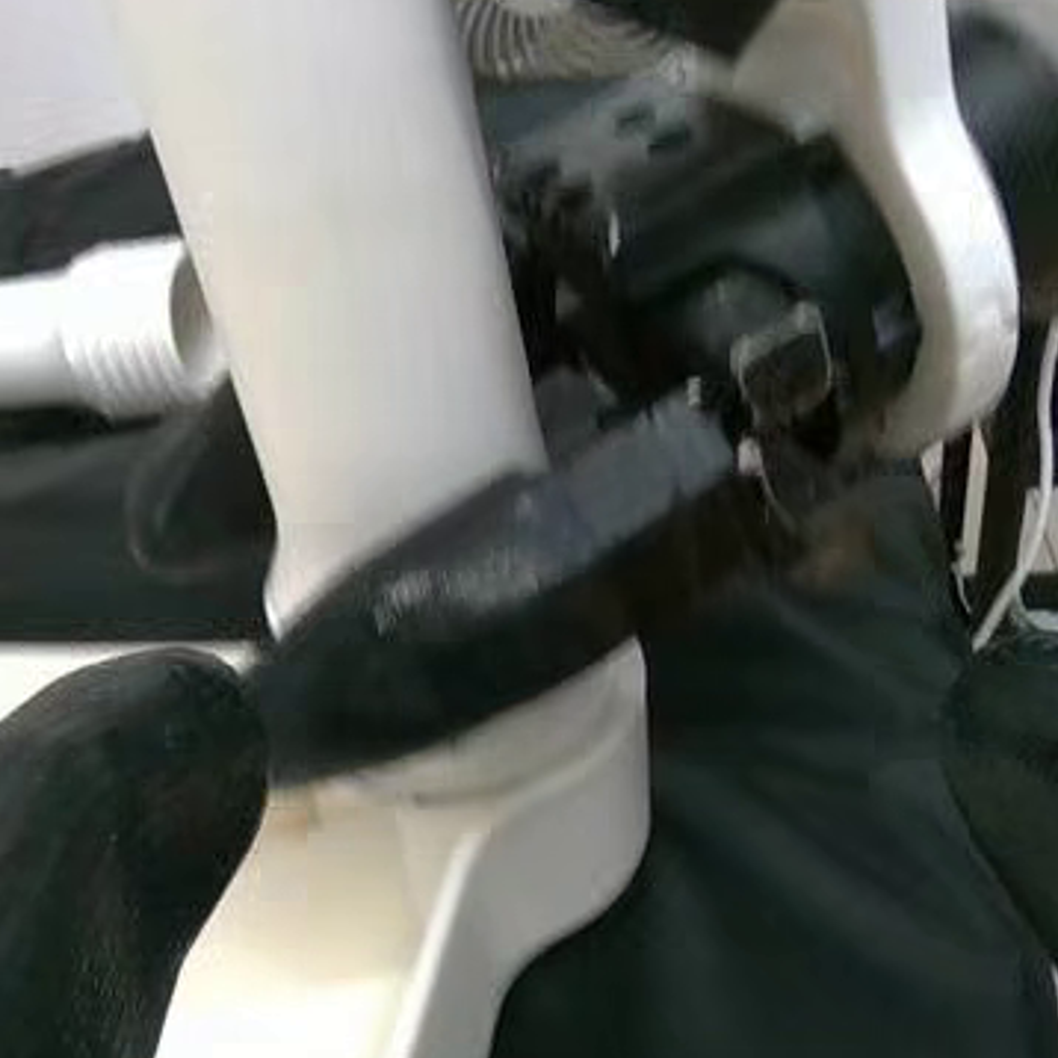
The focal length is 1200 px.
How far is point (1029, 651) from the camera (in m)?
0.093
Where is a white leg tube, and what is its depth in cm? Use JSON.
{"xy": [291, 33], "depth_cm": 12.4}
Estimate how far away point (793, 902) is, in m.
0.201
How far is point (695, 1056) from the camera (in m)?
0.182
